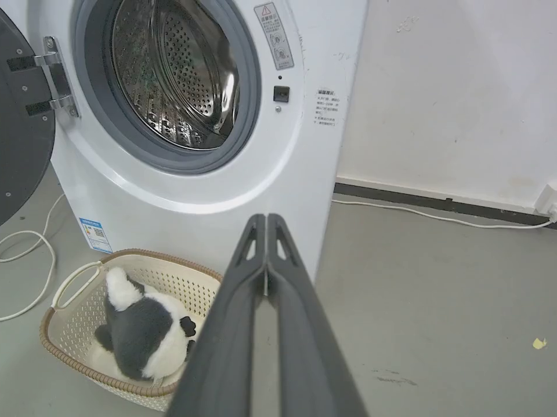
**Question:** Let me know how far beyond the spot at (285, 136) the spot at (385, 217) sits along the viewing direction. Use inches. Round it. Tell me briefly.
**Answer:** 21 inches more distance.

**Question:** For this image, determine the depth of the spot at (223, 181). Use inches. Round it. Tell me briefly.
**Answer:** Approximately 20 inches.

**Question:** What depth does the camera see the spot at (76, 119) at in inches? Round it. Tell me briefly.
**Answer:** Depth: 21 inches.

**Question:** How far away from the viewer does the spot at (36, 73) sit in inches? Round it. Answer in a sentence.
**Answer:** I'd estimate 17 inches.

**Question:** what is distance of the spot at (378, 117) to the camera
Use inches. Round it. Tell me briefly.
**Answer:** Roughly 35 inches from the viewpoint.

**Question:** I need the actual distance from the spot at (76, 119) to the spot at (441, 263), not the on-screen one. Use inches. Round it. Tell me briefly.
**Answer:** 38 inches or so.

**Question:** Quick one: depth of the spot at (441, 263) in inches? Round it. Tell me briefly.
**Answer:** 32 inches, roughly.

